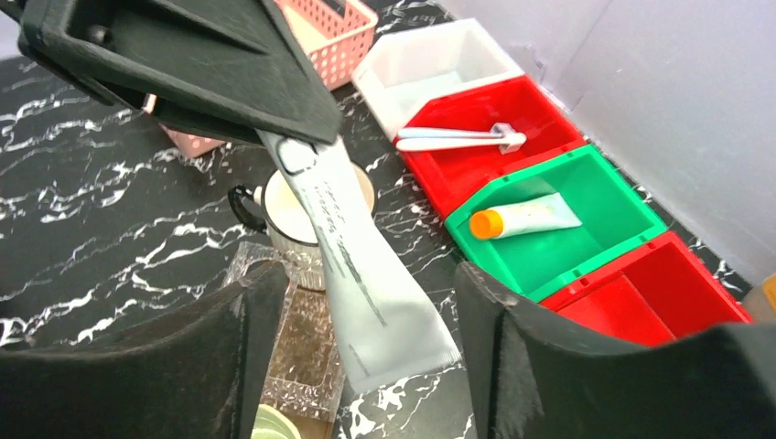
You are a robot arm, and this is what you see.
[request] How much reach is still needed along the approach axis to get level with the white cup @ (284, 219)? Give it in centimetres. Just the number.
[reply] 10.8
[request] Report the distance the green bin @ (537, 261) lies ahead of the fingertips along the gripper's heading. Give it in centimetres. Just the number.
[reply] 16.6
